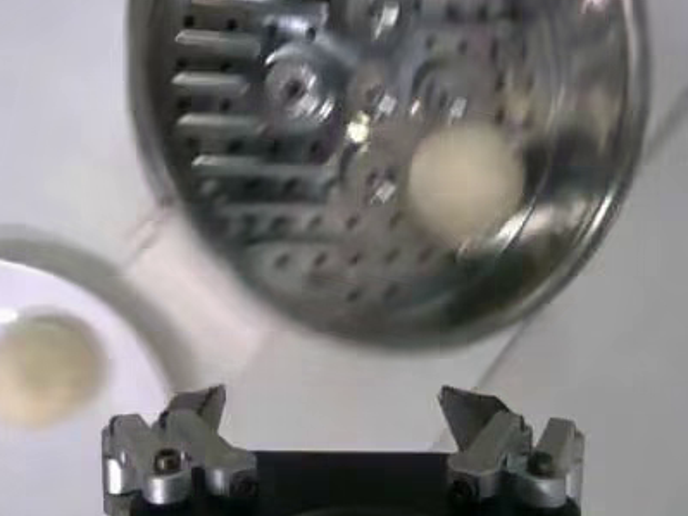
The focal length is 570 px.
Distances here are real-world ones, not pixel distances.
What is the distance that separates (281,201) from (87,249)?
0.194 m

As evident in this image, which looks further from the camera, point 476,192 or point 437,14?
point 437,14

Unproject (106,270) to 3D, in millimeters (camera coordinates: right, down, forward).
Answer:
(-193, 10, 445)

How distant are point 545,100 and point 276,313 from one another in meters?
0.249

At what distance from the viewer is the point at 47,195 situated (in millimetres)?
426

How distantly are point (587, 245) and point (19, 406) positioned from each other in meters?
0.419

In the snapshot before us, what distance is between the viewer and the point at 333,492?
14.7 cm

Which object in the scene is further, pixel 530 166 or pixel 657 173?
pixel 657 173

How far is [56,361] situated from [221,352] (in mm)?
132

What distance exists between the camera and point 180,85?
31.5 centimetres

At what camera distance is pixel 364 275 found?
366mm

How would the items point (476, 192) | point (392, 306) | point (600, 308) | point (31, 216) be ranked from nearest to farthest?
point (476, 192)
point (392, 306)
point (31, 216)
point (600, 308)

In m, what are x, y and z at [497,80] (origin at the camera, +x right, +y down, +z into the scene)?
(0.102, -0.119, 0.387)

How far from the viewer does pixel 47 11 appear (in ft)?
1.368

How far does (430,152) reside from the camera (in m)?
0.350

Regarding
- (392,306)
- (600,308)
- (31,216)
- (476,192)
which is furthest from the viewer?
(600,308)

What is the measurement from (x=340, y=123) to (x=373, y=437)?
0.318 meters

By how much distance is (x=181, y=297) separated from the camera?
468 mm

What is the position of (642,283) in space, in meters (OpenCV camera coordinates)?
(0.322, 0.028, 0.632)

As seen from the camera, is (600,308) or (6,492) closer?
(6,492)

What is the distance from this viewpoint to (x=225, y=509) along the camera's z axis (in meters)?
0.137

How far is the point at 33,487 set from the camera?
43.4 centimetres

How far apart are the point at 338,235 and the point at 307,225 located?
0.022m
